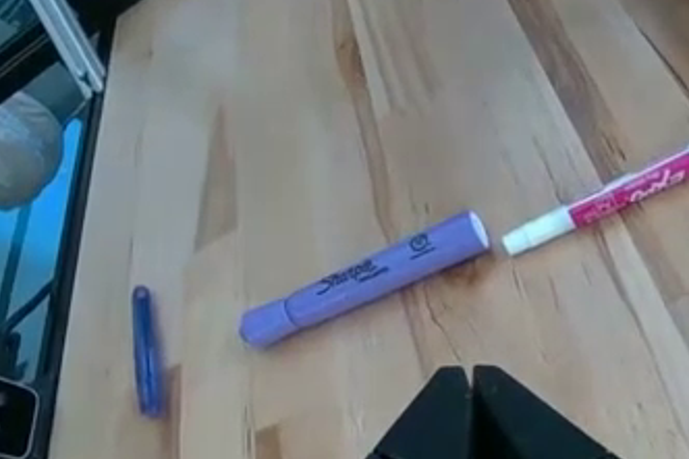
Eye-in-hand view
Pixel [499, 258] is 0 centimeters above the work surface.
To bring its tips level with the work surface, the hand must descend 12 centimeters.
